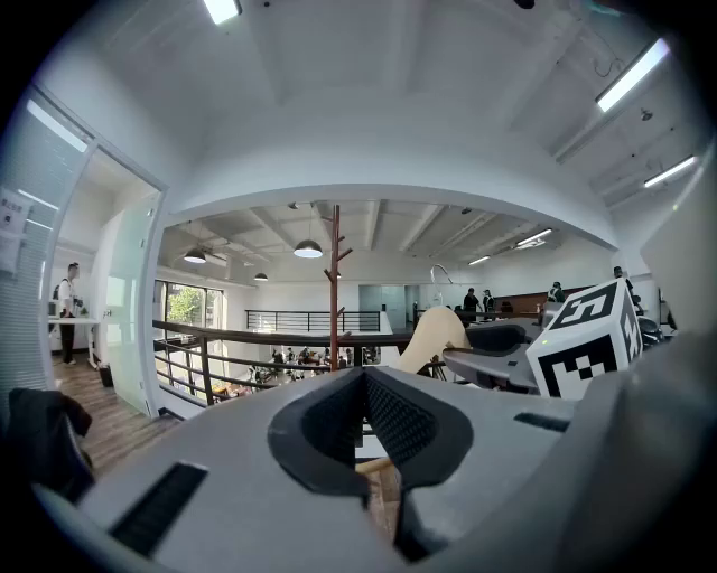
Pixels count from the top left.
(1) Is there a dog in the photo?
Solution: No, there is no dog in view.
(2) The shoulder at pixel <431, 337> vs the rack at pixel <334, 279>: is the first one nearer the camera? True or false?
Solution: True
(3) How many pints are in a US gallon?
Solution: Eight pints
(4) If you stretched a string from the rack at pixel <334, 279> straight to the shoulder at pixel <431, 337>, how long would it be, in m?
Solution: 0.72 metres
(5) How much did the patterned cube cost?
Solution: I can't tell its price from a photo.
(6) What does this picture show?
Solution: It is a fisheye view of a bright, white-walled office with dark railings, a few people, a coat rack and a cube with black-and-white markers, seen past a grey gripper.
